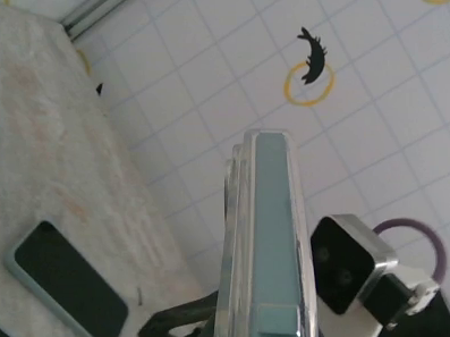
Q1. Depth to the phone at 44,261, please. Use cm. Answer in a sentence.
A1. The distance from the camera to the phone at 44,261 is 43.9 cm.

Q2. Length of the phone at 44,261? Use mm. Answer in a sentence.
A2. Lengthwise, the phone at 44,261 comes in at around 144 mm.

